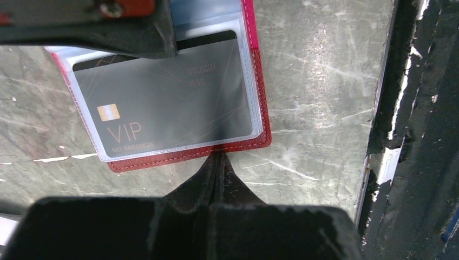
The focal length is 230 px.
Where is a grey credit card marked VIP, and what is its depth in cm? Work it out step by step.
Position in the image: (168, 103)
Edge pixels: (89, 111), (245, 87)
Span in pixels = sqrt((245 - 89)^2 + (111 - 87)^2) = 158 px
Real span: about 8.5 cm
Depth = focal length * real span / span in pixels = 230 * 8.5 / 158 = 12.4 cm
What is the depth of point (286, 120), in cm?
13.7
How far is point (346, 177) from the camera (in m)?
0.16
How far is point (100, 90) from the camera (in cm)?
12.1
